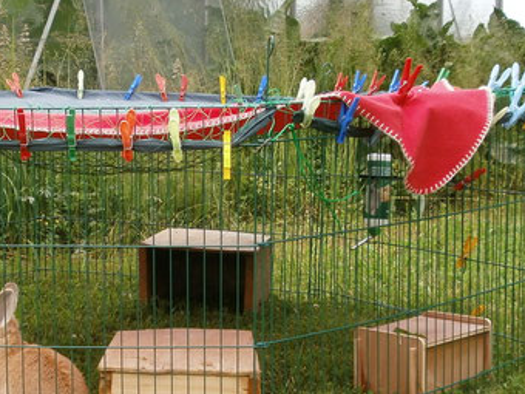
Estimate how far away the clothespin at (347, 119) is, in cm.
296.5
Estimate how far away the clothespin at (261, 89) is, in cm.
320.3
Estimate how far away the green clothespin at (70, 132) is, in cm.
269.9
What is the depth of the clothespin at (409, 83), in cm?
297.3
